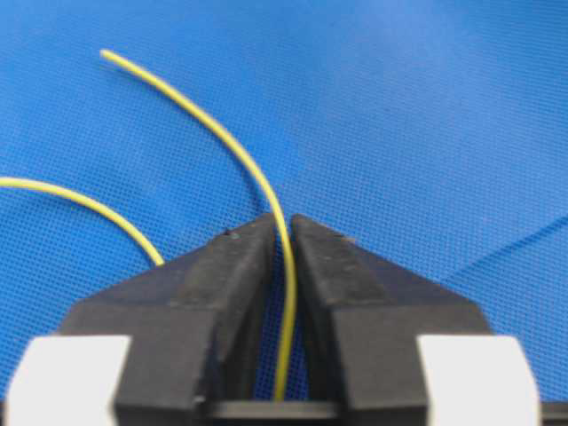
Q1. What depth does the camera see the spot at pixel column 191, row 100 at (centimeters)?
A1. 15.9 centimeters.

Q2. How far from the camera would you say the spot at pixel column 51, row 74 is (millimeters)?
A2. 161 millimeters.

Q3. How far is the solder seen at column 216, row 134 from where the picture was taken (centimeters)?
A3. 15.6 centimeters.

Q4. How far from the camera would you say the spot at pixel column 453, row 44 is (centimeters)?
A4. 16.6 centimeters.

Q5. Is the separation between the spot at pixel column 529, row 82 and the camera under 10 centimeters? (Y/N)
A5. N.

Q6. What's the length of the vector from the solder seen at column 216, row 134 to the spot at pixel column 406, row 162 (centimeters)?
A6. 5.2 centimeters.

